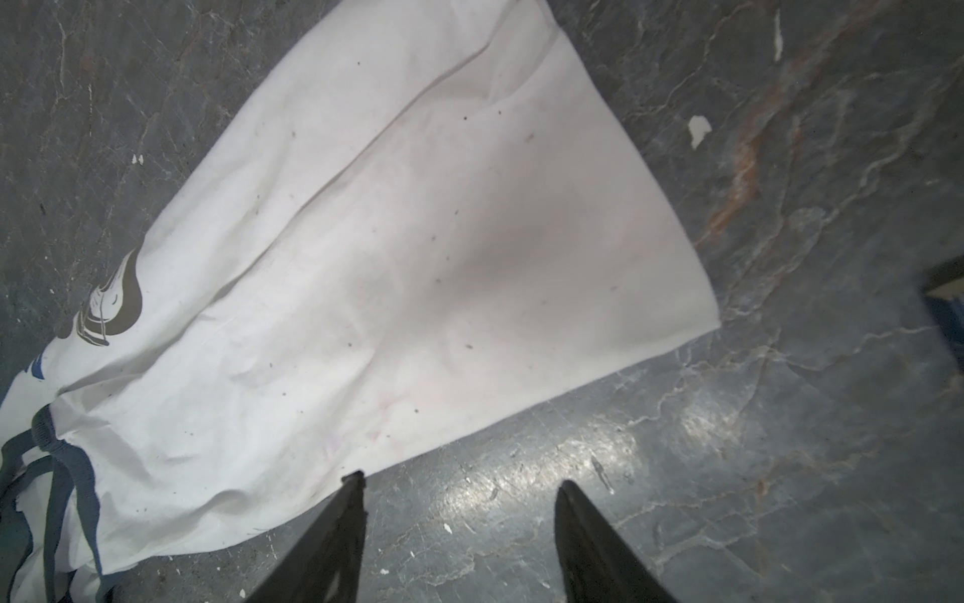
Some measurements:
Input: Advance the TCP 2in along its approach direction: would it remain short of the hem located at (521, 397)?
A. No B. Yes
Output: B
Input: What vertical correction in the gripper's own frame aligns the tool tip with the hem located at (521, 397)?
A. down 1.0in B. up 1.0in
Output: A
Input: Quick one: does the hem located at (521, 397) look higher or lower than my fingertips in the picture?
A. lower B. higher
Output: B
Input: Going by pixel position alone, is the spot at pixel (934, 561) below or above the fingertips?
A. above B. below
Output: B
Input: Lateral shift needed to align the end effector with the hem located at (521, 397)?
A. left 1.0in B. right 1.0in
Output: B
